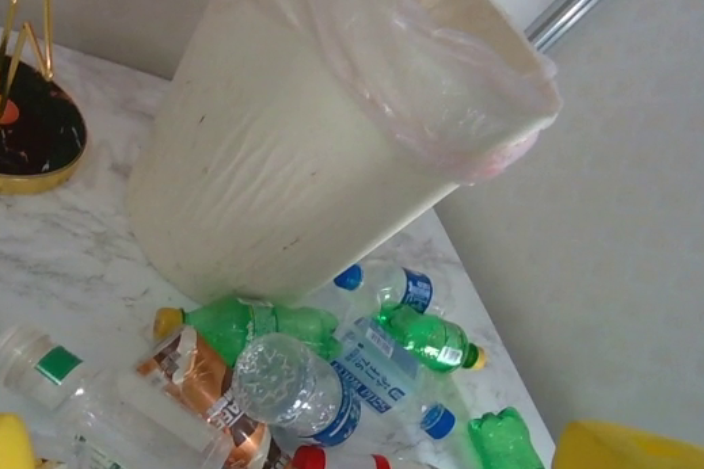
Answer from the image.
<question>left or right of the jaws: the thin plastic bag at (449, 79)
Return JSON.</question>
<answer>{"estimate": "right"}</answer>
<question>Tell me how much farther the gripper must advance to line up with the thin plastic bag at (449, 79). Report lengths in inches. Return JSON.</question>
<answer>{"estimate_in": 9.1}</answer>
